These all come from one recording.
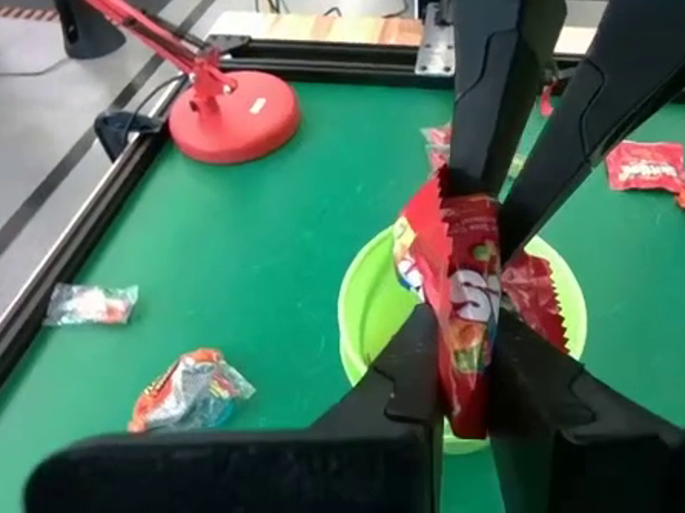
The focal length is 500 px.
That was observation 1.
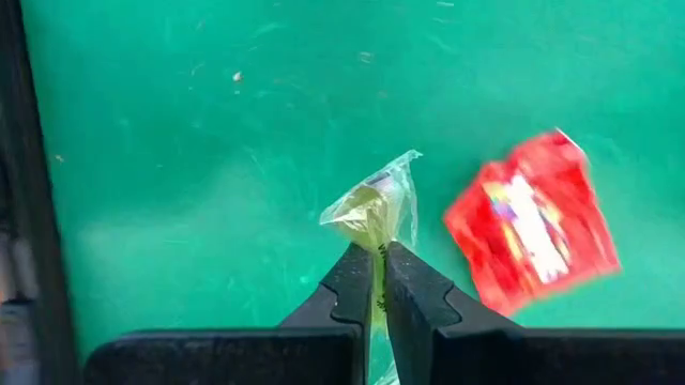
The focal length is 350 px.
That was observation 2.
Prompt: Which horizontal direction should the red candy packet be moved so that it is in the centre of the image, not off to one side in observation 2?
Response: Left

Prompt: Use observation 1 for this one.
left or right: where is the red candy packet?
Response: Right

